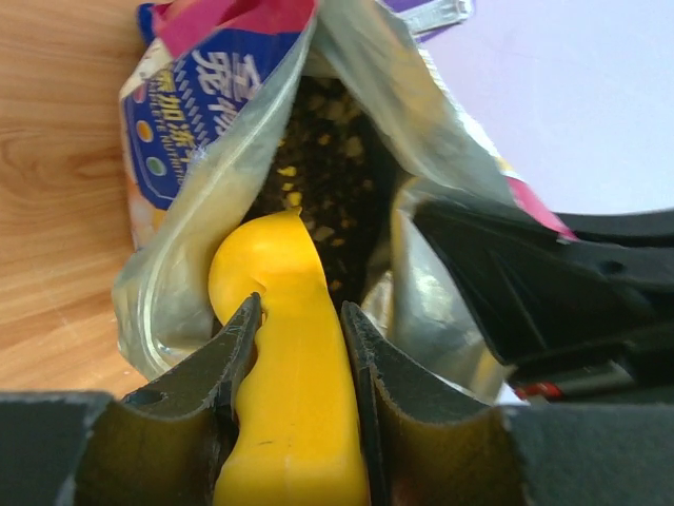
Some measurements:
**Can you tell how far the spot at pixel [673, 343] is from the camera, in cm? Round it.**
approximately 16 centimeters

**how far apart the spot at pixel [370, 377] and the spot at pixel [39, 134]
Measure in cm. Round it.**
approximately 28 centimeters

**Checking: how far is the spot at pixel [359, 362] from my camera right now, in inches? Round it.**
approximately 4 inches

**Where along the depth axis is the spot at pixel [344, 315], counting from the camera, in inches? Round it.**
approximately 5 inches

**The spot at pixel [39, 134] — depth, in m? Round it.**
approximately 0.27 meters

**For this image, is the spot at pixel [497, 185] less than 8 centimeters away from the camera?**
no

